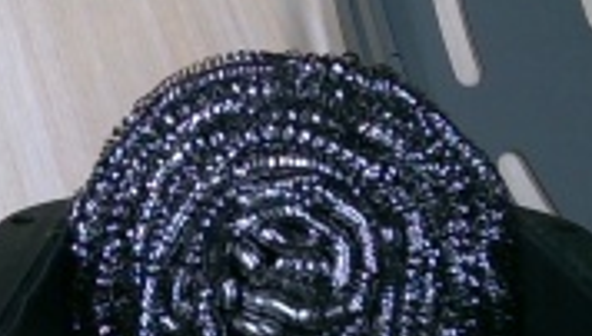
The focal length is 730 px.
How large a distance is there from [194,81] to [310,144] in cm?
1.4

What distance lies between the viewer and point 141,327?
0.071m

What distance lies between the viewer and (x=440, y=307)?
7.3 cm

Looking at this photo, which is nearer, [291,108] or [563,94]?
[291,108]

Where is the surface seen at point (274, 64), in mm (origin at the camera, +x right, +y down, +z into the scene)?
(-3, -11, 77)

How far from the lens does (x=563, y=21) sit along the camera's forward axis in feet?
0.704

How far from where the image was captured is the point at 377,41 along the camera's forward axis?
0.207m

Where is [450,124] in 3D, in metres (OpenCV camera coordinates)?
(0.016, -0.004, 0.079)

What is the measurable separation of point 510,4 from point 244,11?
75 millimetres

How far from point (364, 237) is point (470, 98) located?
14.6cm

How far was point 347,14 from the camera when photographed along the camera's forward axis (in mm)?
208

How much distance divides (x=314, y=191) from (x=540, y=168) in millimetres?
151

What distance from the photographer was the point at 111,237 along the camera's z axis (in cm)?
7.4

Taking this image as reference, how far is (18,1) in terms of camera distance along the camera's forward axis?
0.203 meters

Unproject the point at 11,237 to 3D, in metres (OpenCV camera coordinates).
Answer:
(-0.032, 0.008, 0.079)

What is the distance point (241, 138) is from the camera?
0.240 ft

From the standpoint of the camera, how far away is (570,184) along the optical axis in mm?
208

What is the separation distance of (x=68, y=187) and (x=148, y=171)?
13.3 centimetres

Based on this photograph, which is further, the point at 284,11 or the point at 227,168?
the point at 284,11

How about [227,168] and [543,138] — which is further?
[543,138]
